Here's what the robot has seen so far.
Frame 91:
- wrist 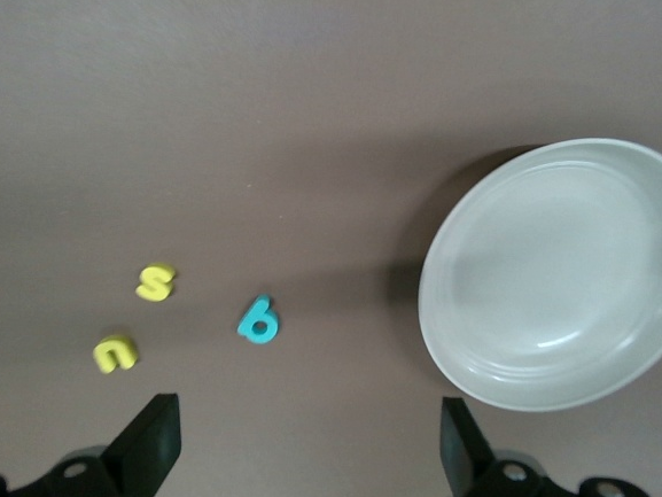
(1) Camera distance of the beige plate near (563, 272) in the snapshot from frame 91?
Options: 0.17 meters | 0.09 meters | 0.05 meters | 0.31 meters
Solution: 0.31 meters
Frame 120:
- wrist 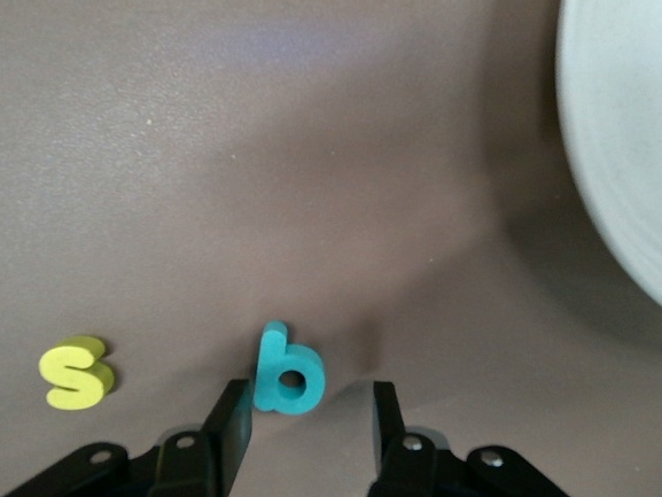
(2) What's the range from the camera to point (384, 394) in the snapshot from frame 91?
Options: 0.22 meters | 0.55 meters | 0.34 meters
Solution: 0.34 meters
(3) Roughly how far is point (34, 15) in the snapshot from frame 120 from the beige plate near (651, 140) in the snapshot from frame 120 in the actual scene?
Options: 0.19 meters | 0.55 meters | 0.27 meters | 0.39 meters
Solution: 0.19 meters
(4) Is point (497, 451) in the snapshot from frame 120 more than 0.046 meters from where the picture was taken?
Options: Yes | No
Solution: Yes
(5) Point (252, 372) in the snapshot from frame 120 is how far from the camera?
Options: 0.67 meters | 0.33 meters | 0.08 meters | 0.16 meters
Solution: 0.16 meters
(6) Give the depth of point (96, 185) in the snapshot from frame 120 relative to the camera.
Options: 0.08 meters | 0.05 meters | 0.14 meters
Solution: 0.14 meters
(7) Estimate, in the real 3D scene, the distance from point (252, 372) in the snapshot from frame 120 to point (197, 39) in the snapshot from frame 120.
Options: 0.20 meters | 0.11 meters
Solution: 0.11 meters
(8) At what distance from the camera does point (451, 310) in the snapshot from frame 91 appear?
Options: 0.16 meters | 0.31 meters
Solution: 0.31 meters
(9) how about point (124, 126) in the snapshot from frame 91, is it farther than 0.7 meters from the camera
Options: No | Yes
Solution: No
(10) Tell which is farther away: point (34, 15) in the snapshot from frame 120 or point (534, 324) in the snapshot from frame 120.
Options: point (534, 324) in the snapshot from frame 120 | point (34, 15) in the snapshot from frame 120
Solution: point (534, 324) in the snapshot from frame 120
